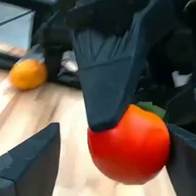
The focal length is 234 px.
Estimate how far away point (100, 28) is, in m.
0.131
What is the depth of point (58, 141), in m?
0.098
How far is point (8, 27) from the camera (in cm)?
368.3
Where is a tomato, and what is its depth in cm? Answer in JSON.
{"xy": [129, 143], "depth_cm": 8.7}
